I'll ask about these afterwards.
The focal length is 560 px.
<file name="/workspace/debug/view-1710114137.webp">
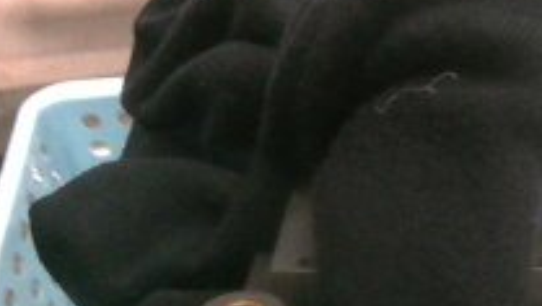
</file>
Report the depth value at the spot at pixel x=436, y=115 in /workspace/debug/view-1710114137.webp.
Along the camera's viewing axis, the spot at pixel x=436, y=115 in /workspace/debug/view-1710114137.webp is 2.9 in out.
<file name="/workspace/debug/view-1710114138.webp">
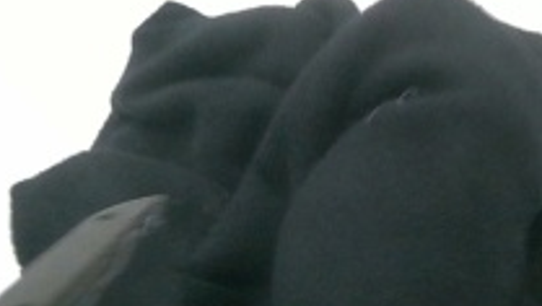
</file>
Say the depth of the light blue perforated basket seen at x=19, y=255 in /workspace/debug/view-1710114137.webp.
The light blue perforated basket seen at x=19, y=255 in /workspace/debug/view-1710114137.webp lies at roughly 8.3 in from the camera.
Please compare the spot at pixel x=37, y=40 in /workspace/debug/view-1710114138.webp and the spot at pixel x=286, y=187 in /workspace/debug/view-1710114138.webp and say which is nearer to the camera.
In the comparison between the spot at pixel x=37, y=40 in /workspace/debug/view-1710114138.webp and the spot at pixel x=286, y=187 in /workspace/debug/view-1710114138.webp, the closer to the camera is the spot at pixel x=286, y=187 in /workspace/debug/view-1710114138.webp.
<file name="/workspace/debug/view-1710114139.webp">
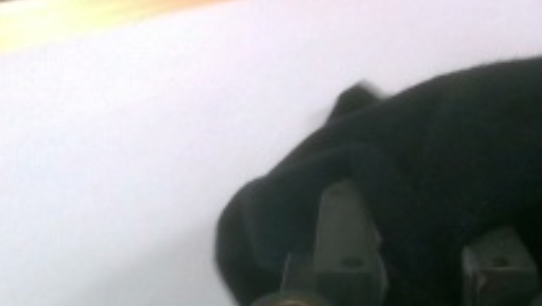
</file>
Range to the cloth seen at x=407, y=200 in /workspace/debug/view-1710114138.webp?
The distance from the camera to the cloth seen at x=407, y=200 in /workspace/debug/view-1710114138.webp is 3.2 in.
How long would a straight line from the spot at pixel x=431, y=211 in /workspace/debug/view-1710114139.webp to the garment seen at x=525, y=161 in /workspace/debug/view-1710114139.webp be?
Taking depth into account, the spot at pixel x=431, y=211 in /workspace/debug/view-1710114139.webp and the garment seen at x=525, y=161 in /workspace/debug/view-1710114139.webp are 0.8 in apart.
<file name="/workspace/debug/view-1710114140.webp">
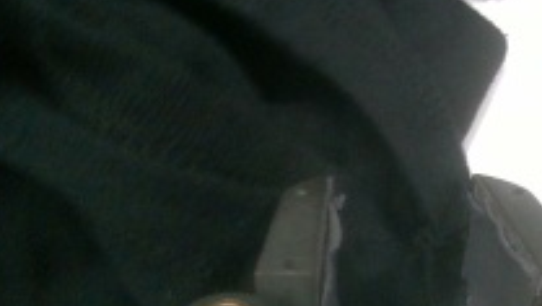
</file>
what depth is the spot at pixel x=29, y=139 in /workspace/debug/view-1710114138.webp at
The range from the camera to the spot at pixel x=29, y=139 in /workspace/debug/view-1710114138.webp is 7.3 in.
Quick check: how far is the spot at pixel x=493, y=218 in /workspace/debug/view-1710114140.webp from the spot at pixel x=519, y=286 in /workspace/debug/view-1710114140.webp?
A string stretched from the spot at pixel x=493, y=218 in /workspace/debug/view-1710114140.webp to the spot at pixel x=519, y=286 in /workspace/debug/view-1710114140.webp would measure 0.6 in.
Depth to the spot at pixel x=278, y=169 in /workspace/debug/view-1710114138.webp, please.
The spot at pixel x=278, y=169 in /workspace/debug/view-1710114138.webp lies at roughly 4.2 in from the camera.
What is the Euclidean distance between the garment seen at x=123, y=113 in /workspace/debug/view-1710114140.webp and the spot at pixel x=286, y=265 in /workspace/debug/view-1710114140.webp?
Taking depth into account, the garment seen at x=123, y=113 in /workspace/debug/view-1710114140.webp and the spot at pixel x=286, y=265 in /workspace/debug/view-1710114140.webp are 2.1 in apart.
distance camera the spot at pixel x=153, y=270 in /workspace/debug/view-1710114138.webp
The estimated depth of the spot at pixel x=153, y=270 in /workspace/debug/view-1710114138.webp from the camera is 3.6 in.
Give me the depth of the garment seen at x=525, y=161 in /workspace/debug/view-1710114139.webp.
Measured from the camera, the garment seen at x=525, y=161 in /workspace/debug/view-1710114139.webp is 3.7 in away.
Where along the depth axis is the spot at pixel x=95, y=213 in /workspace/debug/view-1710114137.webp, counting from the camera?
Measured from the camera, the spot at pixel x=95, y=213 in /workspace/debug/view-1710114137.webp is 5.2 in away.
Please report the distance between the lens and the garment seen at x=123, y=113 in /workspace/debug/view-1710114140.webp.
The range from the camera to the garment seen at x=123, y=113 in /workspace/debug/view-1710114140.webp is 4.5 in.
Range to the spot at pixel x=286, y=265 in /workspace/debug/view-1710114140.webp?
Measured from the camera, the spot at pixel x=286, y=265 in /workspace/debug/view-1710114140.webp is 2.9 in away.
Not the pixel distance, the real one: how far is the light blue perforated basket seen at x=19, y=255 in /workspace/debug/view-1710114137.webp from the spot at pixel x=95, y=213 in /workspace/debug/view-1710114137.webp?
Measured in 3D, the distance from the light blue perforated basket seen at x=19, y=255 in /workspace/debug/view-1710114137.webp to the spot at pixel x=95, y=213 in /workspace/debug/view-1710114137.webp is 3.9 in.
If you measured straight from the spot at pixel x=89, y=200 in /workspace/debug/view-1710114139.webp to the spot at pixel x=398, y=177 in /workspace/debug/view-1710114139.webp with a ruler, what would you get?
A straight line from the spot at pixel x=89, y=200 in /workspace/debug/view-1710114139.webp to the spot at pixel x=398, y=177 in /workspace/debug/view-1710114139.webp would be 7.4 in long.
